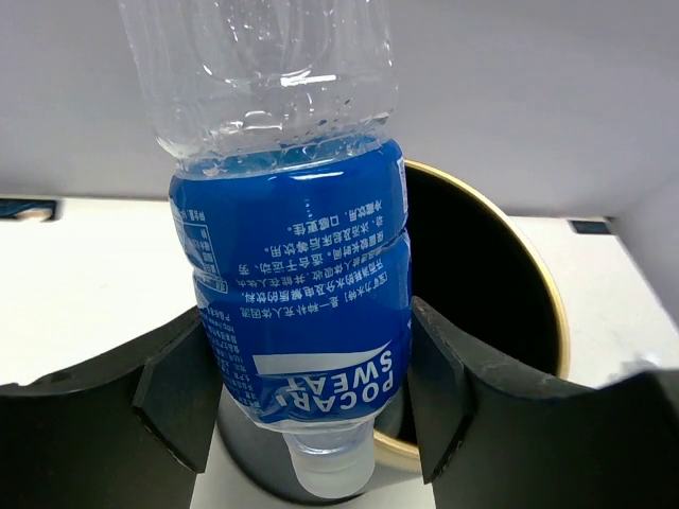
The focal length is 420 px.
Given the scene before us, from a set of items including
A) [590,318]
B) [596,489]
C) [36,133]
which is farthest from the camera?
[590,318]

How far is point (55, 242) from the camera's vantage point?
484mm

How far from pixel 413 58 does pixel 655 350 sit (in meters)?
0.639

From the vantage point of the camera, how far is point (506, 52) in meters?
0.472

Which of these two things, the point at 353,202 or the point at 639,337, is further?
the point at 639,337

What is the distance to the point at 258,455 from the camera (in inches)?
14.12

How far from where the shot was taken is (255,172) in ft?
0.292

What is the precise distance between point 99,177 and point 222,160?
492 mm

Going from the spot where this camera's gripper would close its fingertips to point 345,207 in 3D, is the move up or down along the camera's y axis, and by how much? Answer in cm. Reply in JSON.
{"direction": "up", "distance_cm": 2.8}

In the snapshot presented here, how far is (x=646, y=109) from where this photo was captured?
1.992 feet

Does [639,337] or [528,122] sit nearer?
[528,122]

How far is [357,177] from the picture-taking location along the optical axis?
9.1 centimetres

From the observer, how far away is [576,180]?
2.410 feet

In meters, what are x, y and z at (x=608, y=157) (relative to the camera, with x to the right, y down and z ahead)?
(0.466, -0.170, 0.693)

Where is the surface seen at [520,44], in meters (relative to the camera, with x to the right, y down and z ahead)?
(0.213, -0.243, 0.466)

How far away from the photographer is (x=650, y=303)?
76.2cm

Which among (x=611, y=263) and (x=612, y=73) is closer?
(x=612, y=73)

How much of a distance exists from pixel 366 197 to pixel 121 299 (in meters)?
0.457

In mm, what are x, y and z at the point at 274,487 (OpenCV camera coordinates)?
(-54, 217, 392)

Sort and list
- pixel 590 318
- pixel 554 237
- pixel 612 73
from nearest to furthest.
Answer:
pixel 612 73 < pixel 590 318 < pixel 554 237

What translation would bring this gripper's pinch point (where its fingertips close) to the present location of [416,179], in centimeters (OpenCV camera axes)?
(7.4, -8.1, 18.9)

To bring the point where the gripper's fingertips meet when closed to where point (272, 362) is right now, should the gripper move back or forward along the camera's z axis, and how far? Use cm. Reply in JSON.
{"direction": "back", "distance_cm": 4.9}

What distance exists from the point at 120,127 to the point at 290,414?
17.66 inches

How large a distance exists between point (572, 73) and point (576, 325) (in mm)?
386

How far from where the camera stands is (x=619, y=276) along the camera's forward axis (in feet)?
2.548

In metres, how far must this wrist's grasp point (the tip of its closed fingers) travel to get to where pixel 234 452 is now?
0.326

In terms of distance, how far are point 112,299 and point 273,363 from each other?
0.437m
